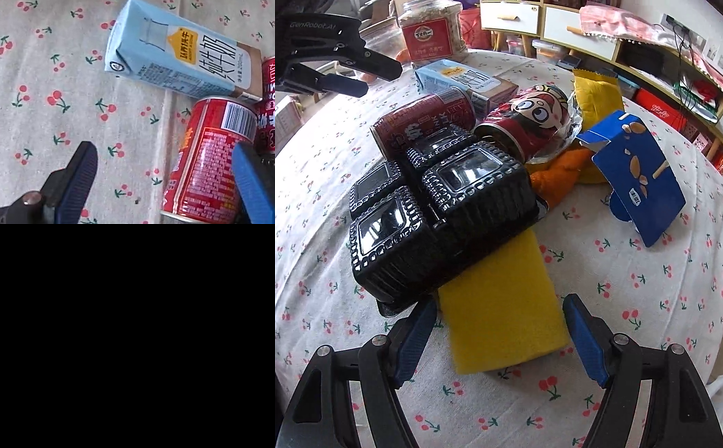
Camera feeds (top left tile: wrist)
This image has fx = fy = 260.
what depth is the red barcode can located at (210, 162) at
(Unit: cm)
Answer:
15.2
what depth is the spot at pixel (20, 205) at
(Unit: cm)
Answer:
7.5
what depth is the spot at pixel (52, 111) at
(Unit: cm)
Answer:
17.6
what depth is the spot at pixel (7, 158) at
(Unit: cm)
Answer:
16.3
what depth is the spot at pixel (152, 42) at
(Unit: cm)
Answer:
15.6
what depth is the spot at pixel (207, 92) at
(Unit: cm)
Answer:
17.6
